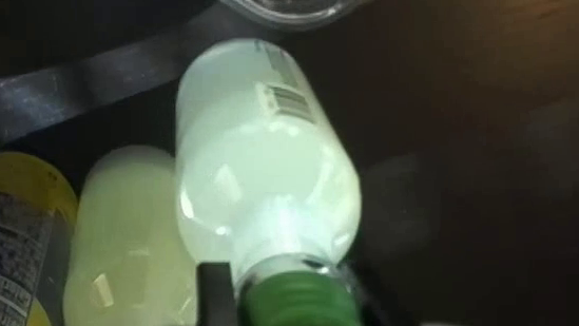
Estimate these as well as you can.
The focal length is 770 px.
The distance from the camera to the leaning bottle at (265, 154) is 192 mm.
The distance from the camera to the spot at (223, 88) is 227 mm.
The distance from the camera to the neighbour bottle at (126, 249) is 244 mm.
The distance from the camera to the spot at (399, 227) is 357 mm.
The distance from the camera to the spot at (332, 237) is 189 mm.
The distance from the camera to the spot at (523, 180) is 358 mm.
